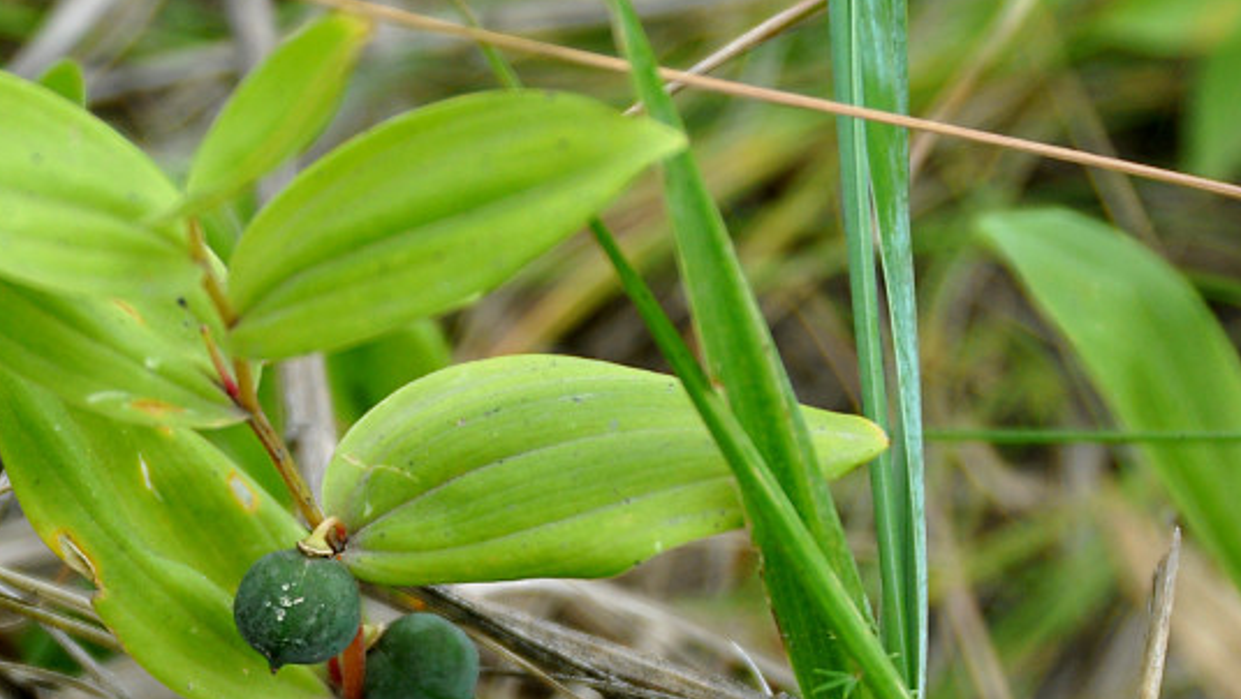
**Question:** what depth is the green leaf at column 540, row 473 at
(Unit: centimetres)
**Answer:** about 16.6cm

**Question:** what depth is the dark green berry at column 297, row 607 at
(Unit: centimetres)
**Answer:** about 16.1cm

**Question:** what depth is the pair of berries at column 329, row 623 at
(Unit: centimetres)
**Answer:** about 16.2cm

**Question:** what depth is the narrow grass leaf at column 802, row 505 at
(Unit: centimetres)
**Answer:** about 16.8cm

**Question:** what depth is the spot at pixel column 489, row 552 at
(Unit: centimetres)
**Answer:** about 16.6cm

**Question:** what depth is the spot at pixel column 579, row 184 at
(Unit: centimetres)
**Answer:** about 14.5cm

